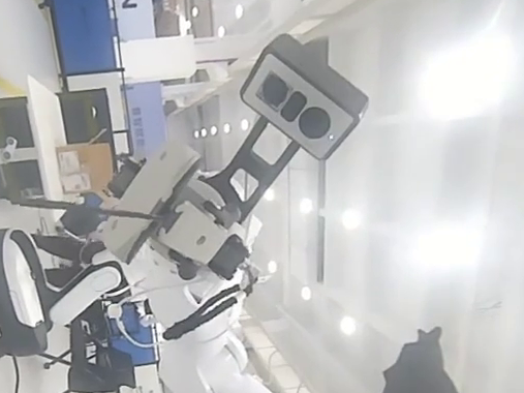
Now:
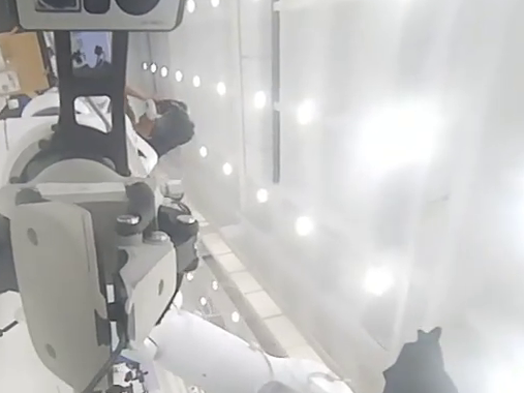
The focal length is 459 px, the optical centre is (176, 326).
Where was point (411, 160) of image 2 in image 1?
[458, 267]
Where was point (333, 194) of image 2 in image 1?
[378, 296]
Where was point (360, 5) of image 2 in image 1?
[403, 128]
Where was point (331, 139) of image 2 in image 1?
[376, 243]
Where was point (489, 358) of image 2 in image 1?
out of view
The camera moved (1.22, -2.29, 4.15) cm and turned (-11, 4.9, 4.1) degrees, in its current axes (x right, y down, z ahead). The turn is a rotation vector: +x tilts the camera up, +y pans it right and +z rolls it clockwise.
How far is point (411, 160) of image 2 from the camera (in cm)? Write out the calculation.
Same point in image 1: (458, 267)
Lens distortion: small
Without the rotation = (458, 267) rotated by (11, -4.9, -4.1) degrees = (410, 160)
Shift in x = 410 - 411 = -1 px, too small to triangulate
Depth: about 458.8 cm
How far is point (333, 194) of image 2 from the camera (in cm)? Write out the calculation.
Same point in image 1: (378, 296)
Lens distortion: small
Without the rotation = (378, 296) rotated by (11, -4.9, -4.1) degrees = (333, 195)
Shift in y = 195 - 194 = 1 px, too small to triangulate
Depth: about 562.9 cm
